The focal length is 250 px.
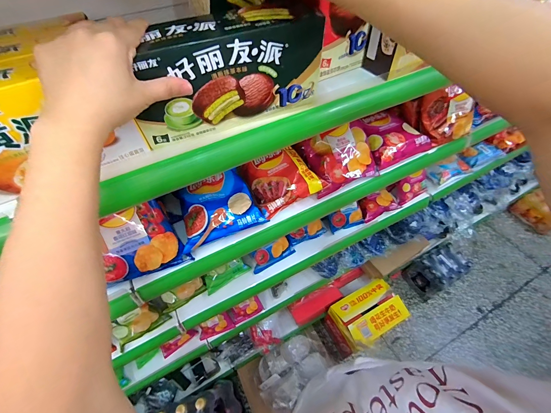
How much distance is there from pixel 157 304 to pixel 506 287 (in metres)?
1.977

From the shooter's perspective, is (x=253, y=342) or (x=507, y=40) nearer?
(x=507, y=40)

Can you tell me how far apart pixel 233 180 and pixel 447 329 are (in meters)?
1.563

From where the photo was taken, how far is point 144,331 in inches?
24.93

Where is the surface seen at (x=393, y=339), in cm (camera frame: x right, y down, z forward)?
(63.6, 71.9, 136.7)

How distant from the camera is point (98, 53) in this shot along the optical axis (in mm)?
208

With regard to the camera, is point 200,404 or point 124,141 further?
point 200,404

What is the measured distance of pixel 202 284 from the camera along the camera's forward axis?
0.709 metres

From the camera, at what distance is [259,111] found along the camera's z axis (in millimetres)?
338

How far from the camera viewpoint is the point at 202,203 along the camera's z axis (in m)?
0.488

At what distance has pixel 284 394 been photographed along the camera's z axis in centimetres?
105.8

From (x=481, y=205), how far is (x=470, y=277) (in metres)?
0.474

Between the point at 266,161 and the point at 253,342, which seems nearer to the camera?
the point at 266,161

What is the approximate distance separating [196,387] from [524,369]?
1618 mm

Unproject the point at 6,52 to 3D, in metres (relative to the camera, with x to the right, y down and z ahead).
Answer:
(-0.274, -0.157, 0.259)

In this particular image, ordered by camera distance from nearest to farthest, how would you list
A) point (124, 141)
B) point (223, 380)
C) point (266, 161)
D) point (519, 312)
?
point (124, 141) < point (266, 161) < point (223, 380) < point (519, 312)

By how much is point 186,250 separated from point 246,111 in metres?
0.286

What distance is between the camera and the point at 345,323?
1.076m

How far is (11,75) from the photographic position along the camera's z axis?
22.7cm

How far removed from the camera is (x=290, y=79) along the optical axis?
1.042 ft

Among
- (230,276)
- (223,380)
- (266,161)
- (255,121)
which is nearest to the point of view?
(255,121)

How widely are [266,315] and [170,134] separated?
3.251 feet

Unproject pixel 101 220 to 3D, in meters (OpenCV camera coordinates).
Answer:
(-0.287, 0.023, 0.419)
